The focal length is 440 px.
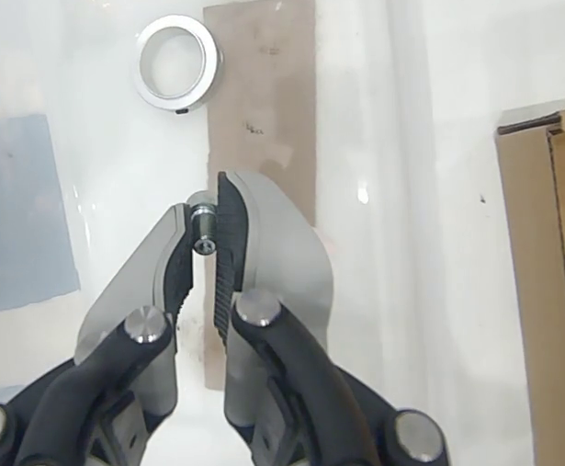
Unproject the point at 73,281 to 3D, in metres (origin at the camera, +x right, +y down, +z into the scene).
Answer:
(-0.126, 0.031, 0.259)

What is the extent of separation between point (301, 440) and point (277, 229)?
1.92 inches

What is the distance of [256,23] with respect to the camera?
0.227 metres

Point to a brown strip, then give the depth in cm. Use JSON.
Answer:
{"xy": [263, 107], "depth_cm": 23.4}

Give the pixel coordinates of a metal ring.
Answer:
(177, 61)

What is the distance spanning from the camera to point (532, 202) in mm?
196

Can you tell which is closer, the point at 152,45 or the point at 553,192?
the point at 553,192

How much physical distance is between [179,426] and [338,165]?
180mm

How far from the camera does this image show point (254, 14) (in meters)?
0.227

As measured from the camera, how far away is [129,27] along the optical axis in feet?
0.768

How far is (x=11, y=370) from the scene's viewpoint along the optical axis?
0.201 meters

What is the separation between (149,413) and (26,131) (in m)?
0.199

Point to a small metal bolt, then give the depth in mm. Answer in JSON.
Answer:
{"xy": [202, 226], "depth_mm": 125}

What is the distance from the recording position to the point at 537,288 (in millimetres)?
205

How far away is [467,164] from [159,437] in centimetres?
23.1

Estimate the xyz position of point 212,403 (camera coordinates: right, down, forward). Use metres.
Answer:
(-0.038, 0.100, 0.263)

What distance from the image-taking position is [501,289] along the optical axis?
0.236 metres

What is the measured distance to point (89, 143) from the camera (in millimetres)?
247

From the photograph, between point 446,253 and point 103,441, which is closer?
point 103,441

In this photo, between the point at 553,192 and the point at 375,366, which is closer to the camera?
the point at 553,192
